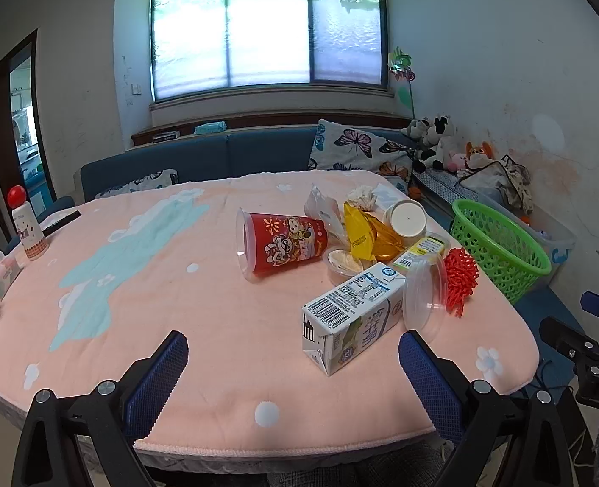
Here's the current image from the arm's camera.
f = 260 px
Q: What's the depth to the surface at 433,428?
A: Around 16.5 centimetres.
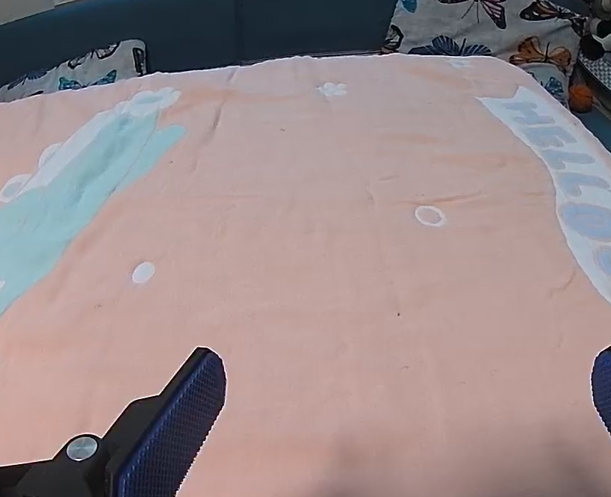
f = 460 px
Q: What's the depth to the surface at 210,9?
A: Around 124.3 centimetres.
